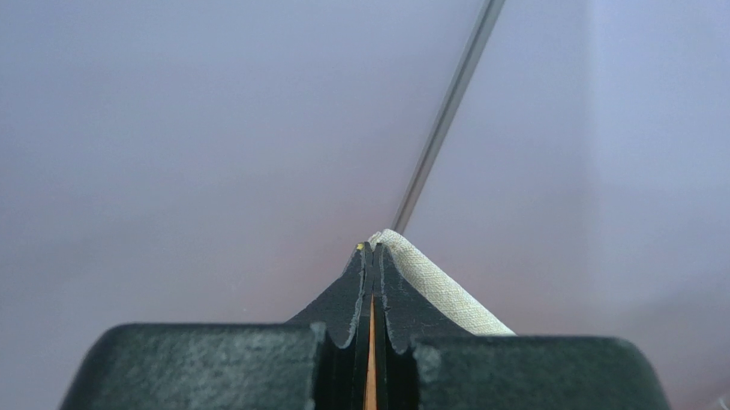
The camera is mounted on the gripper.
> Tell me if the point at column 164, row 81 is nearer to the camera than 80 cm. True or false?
True
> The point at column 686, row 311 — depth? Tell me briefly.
70.5 cm, roughly.
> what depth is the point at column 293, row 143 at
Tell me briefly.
About 46.5 cm.
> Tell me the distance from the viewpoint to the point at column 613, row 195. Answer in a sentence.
That's 70.3 cm.
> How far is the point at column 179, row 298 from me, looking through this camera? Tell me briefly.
Depth: 46.2 cm.
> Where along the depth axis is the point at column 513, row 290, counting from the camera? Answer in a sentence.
I'd say 88.2 cm.
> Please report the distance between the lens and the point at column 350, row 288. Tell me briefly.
Estimated at 9.8 cm.
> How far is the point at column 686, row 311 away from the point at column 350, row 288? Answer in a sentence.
They're about 87.7 cm apart.
